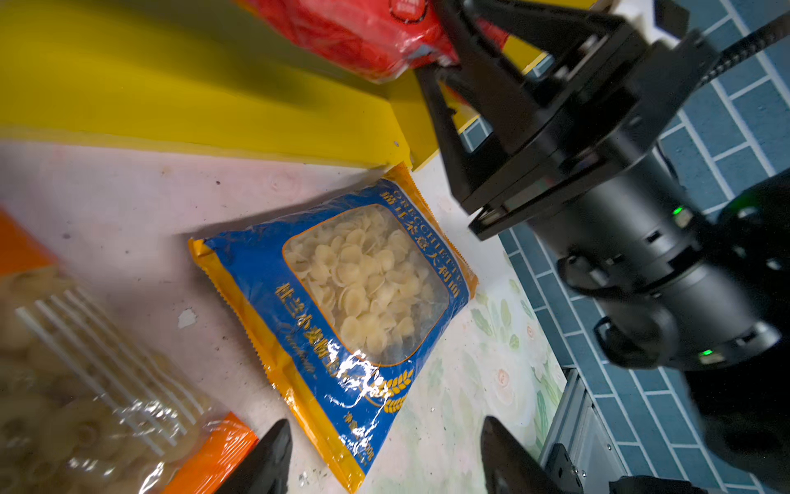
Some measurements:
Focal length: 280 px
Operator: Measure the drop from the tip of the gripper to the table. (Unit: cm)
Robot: 13.1 centimeters
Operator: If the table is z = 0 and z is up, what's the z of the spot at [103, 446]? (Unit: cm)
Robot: 2.3 centimeters
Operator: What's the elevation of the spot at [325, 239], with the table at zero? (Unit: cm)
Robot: 4.2 centimeters
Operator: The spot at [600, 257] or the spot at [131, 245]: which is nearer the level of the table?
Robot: the spot at [131, 245]
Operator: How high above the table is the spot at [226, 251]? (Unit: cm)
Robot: 3.2 centimeters
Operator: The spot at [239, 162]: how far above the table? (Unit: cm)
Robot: 0.0 centimeters
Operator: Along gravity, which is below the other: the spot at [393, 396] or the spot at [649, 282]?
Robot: the spot at [393, 396]
